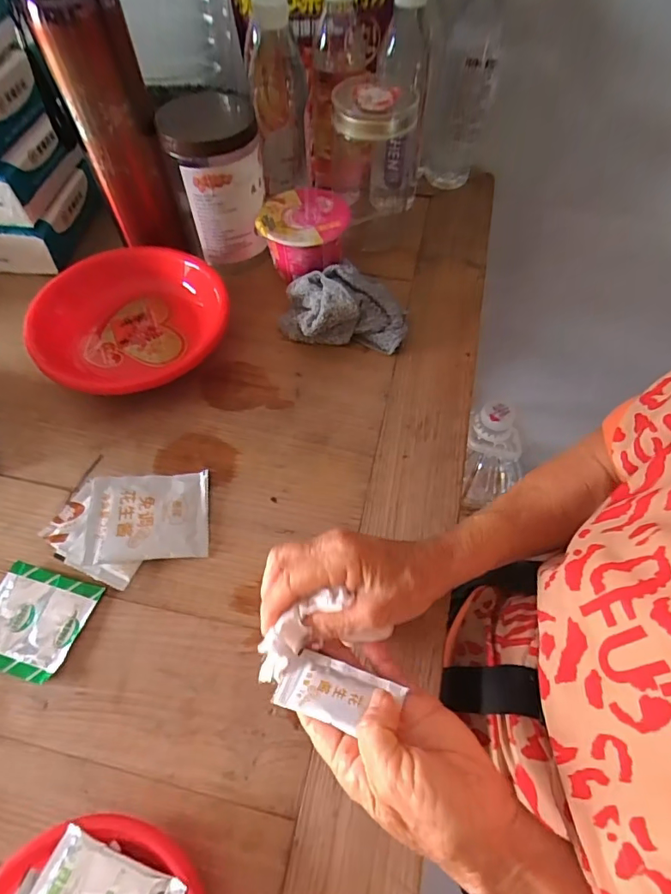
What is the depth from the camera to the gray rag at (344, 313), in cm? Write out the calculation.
Opposite edges: (281, 322), (406, 323)
Real span parallel to the image plane ≈ 13.1 cm
Span in the image = √((406 - 281)² + (323 - 322)²) = 125 px
Focal length ≈ 490 px
Distance = focal length × real span / span in the image = 490 × 13.1 / 125 = 51.4 cm
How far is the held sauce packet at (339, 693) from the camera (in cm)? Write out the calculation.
Opposite edges: (295, 658), (402, 701)
Real span parallel to the image plane ≈ 7.3 cm
Span in the image = √((402 - 295)² + (701 - 658)²) = 115 px
Distance = focal length × real span / span in the image = 490 × 7.3 / 115 = 31.1 cm
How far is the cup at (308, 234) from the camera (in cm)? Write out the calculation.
Opposite edges: (268, 248), (350, 207)
Real span parallel to the image plane ≈ 10.3 cm
Span in the image = √((350 - 268)² + (248 - 207)²) = 92 px
Distance = focal length × real span / span in the image = 490 × 10.3 / 92 = 54.9 cm
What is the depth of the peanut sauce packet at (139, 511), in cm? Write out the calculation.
Opposite edges: (86, 517), (208, 517)
Real span parallel to the image plane ≈ 10.2 cm
Span in the image = 208 - 86 = 122 px
Distance = focal length × real span / span in the image = 490 × 10.2 / 122 = 41.0 cm
